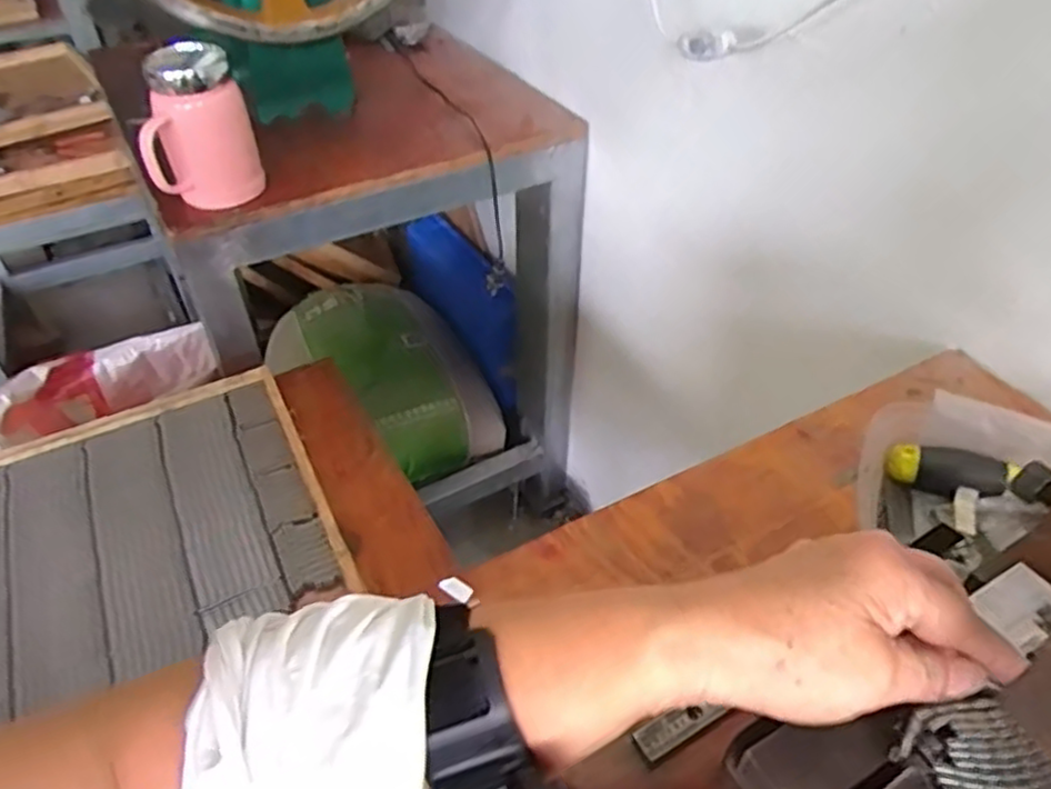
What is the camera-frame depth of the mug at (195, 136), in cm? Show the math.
Opposite edges: (174, 42), (222, 210)
Actual size across the line of sight ~ 17.5 cm
Size in the image = sqrt((222 - 174)**2 + (210 - 42)**2) = 175 px
Focal length ~ 740 px
Distance = focal length * actual size / size in the image = 740 * 17.5 / 175 = 74.0 cm
